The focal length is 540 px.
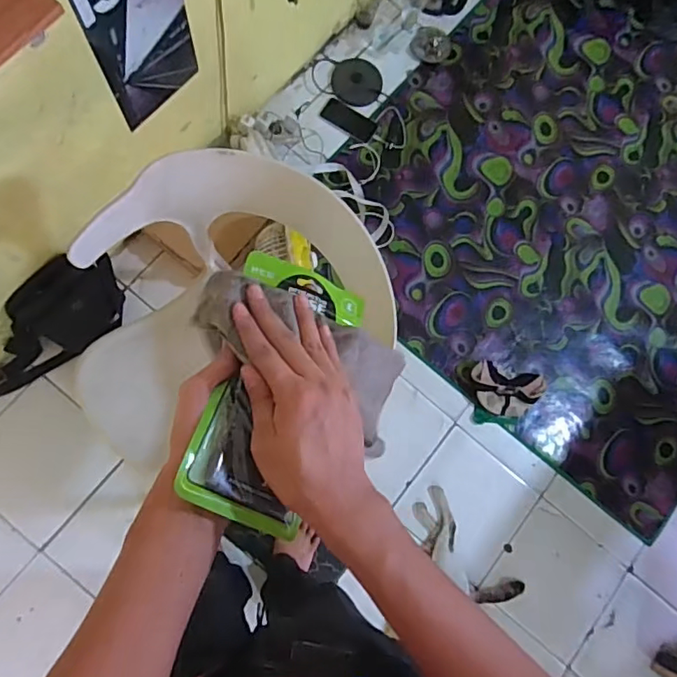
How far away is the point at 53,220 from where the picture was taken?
1.118m

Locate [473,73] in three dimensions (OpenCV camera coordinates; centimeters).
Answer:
(40.3, -79.2, 162.0)

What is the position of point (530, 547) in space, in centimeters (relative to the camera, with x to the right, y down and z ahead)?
(49.4, 53.7, 139.3)

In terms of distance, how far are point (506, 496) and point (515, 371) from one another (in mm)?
332

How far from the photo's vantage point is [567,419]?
1.473 m

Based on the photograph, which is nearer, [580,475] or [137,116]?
[137,116]

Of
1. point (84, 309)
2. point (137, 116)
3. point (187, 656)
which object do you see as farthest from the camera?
point (84, 309)

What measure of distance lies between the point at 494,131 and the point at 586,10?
51.5cm

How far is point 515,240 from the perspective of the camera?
155.4 cm

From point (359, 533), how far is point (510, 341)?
4.057 feet

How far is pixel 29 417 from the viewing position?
1.299 m

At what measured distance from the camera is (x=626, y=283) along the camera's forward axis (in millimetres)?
1555

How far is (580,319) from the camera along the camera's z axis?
1.513 m

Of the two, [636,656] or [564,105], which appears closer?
[636,656]

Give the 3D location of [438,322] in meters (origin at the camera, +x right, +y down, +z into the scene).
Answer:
(0.272, -0.045, 1.468)

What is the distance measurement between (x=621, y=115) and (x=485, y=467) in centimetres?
114.6

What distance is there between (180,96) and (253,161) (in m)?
0.550

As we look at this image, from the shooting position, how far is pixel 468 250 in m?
1.533

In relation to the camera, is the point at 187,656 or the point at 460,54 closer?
the point at 187,656

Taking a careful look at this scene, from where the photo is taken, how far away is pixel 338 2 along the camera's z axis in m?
1.485

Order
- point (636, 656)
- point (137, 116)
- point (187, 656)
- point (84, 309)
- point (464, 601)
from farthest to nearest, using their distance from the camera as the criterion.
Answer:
point (636, 656) → point (84, 309) → point (137, 116) → point (187, 656) → point (464, 601)

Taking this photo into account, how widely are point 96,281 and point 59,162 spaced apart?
12.21 inches

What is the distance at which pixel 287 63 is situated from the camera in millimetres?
1483
